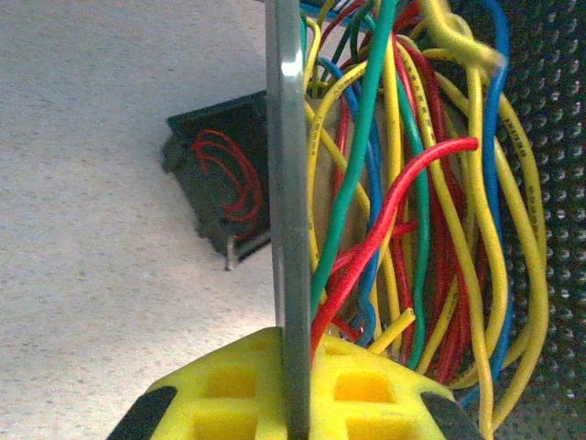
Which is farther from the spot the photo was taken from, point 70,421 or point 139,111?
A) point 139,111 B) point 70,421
A
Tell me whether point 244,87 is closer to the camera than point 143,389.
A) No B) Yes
A
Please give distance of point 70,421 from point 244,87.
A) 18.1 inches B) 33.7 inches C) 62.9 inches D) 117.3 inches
A
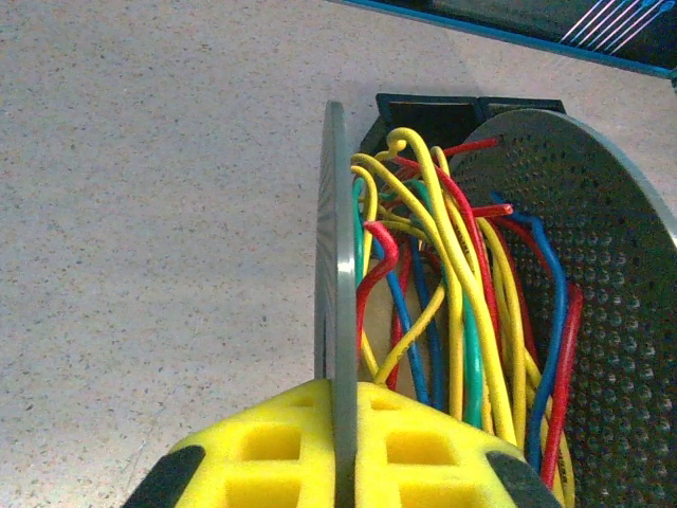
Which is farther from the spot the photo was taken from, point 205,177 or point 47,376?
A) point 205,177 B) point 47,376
A
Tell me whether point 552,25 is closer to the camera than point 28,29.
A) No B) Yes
A
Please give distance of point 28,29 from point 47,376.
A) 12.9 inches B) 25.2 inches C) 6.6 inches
A
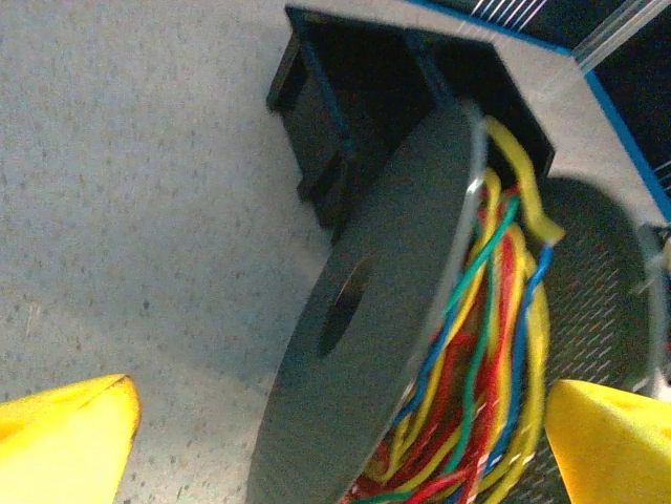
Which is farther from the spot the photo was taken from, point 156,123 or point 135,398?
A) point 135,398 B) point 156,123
B
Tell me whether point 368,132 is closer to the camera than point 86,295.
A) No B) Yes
A
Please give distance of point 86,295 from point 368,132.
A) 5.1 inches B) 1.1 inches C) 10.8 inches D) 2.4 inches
C
